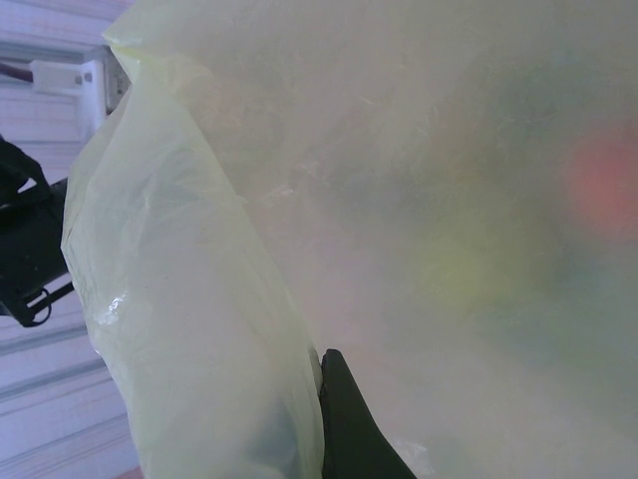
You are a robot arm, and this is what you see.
Range to pixel (397, 284)? I need it in cm.
27.8
How much distance separates the camera from pixel (81, 394)? I need it in cm.
69.9
For this image, is the camera closer to pixel (396, 43) or not, when compared with pixel (572, 22)? Write 1 for yes and 0 for no.
0
For the log: distance between pixel (335, 106) and pixel (397, 284)? I need it in cm.
14.0
I'd like the distance from the camera to pixel (335, 106). I need it in cm.
29.5
Give me the range from the camera to pixel (427, 19). I need it in cm.
24.1
What's the range from the camera to pixel (385, 202)? I need it in cm.
27.8
